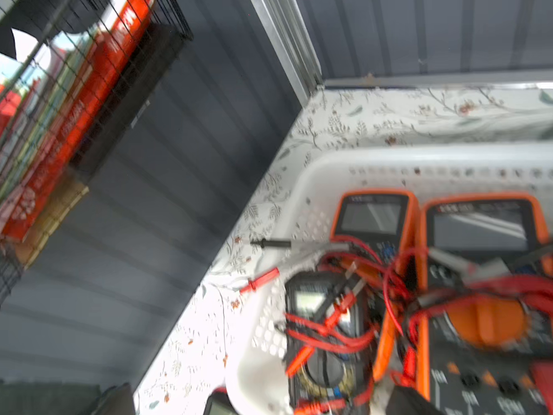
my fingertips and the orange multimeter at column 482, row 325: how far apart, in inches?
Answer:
Looks like 7.2 in.
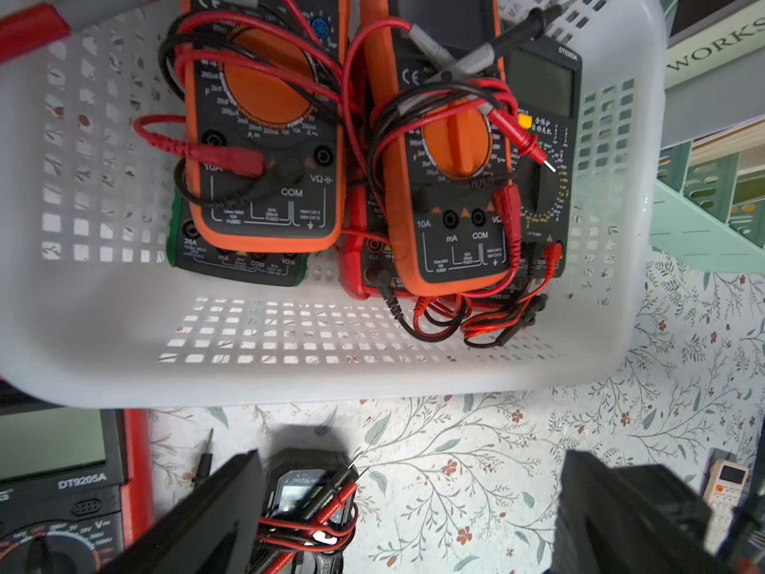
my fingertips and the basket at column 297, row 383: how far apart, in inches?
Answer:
Looks like 2.9 in.
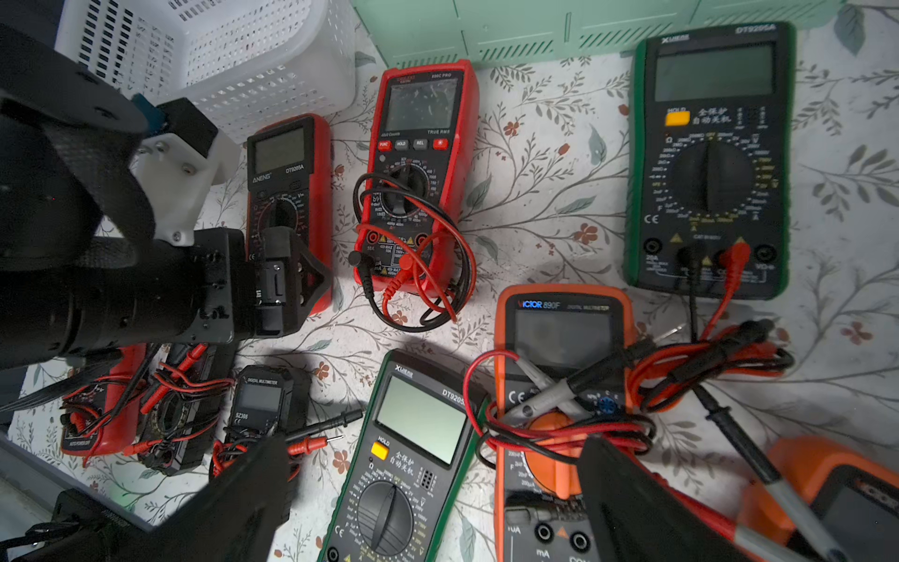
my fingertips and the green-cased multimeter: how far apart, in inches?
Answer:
Looks like 6.2 in.
